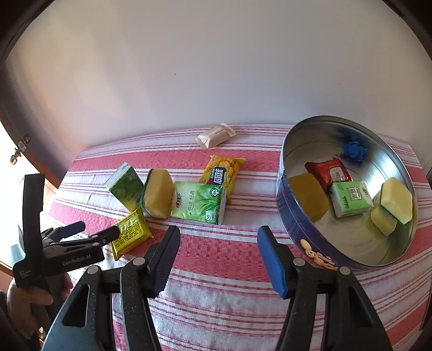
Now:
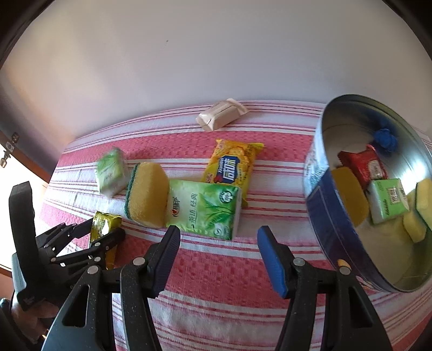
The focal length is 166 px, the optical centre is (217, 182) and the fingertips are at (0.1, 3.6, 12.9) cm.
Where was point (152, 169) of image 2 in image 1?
[162, 173]
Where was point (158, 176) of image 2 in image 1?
[166, 179]
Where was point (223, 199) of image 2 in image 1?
[212, 194]
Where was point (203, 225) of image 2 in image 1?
[198, 212]
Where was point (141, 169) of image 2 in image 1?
[154, 172]
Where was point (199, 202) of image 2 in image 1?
[195, 196]
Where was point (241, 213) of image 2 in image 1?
[226, 207]
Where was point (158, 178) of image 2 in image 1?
[167, 180]
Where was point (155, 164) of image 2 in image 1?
[165, 169]
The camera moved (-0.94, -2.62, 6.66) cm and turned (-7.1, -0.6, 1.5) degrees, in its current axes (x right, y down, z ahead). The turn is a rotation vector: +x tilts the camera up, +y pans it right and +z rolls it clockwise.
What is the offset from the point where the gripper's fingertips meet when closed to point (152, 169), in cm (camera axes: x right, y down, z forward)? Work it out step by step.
Match in image 1: (162, 173)
Lens distortion: small
Corrected for the turn = (162, 173) rotated by (7.1, 0.6, -1.5) degrees = (163, 154)
Parallax in y = 154 - 169 = -15 px
Pixels from centre = 154 - 182 = -28 px
Depth = (focal length · move down - pixels from centre · move ahead) / parallax = (166 · (-2.62) - (-28) · 6.66) / (-15) = (-434.92 - (-186.48)) / (-15) = -248.44 / (-15) = 16.6 cm
Right of the camera ≈ -6.9 cm
Down from the camera ≈ -1.4 cm
Offset = (right, down, depth) - fingertips = (-6.9, -1.4, 16.6) - (0.1, 3.6, 12.9) = (-7.0, -5.0, 3.7) cm
If I closed now, would that point be between the fingertips? no
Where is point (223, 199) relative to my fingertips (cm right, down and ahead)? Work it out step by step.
Match in image 1: (212, 194)
Lens distortion: small
Corrected for the turn = (212, 194) rotated by (7.1, 0.6, -1.5) degrees = (214, 174)
Parallax in y = 174 - 199 = -25 px
Pixels from centre = 174 - 182 = -8 px
Depth = (focal length · move down - pixels from centre · move ahead) / parallax = (166 · (-2.62) - (-8) · 6.66) / (-25) = (-434.92 - (-53.28)) / (-25) = -381.64 / (-25) = 15.3 cm
Right of the camera = (x - centre x) · depth / focal length = (223 - 217) · 15.3 / 166 = 0.6 cm
Down from the camera = (y - centre y) · depth / focal length = (199 - 182) · 15.3 / 166 = 1.6 cm
Offset = (right, down, depth) - fingertips = (0.6, 1.6, 15.3) - (0.1, 3.6, 12.9) = (0.5, -2.0, 2.4) cm
If I closed now, would that point be between the fingertips? no
